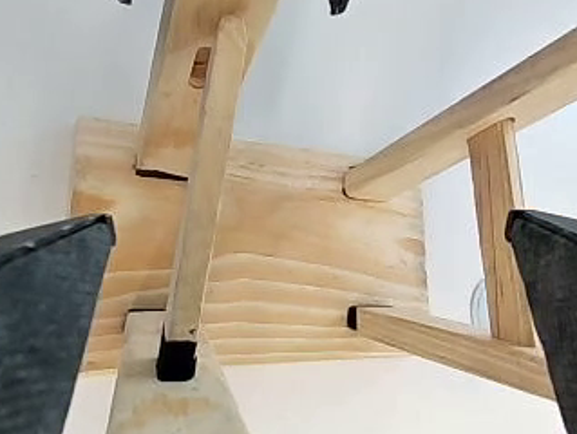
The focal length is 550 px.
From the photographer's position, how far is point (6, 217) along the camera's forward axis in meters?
0.30

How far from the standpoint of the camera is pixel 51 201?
311mm

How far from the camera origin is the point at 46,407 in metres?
0.08

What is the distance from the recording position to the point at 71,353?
8.9cm

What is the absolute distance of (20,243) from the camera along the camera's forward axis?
7.8 cm

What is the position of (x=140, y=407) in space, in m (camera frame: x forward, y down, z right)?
(0.124, 0.042, -0.033)

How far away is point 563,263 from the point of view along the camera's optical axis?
0.08 meters

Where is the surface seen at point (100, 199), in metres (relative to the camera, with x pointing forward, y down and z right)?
(0.302, -0.010, -0.102)

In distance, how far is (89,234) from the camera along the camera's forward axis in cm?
9.6

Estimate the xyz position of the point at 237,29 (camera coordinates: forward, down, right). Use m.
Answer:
(0.166, -0.057, -0.015)

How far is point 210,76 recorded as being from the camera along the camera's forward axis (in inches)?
6.19

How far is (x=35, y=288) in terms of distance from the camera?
0.254ft
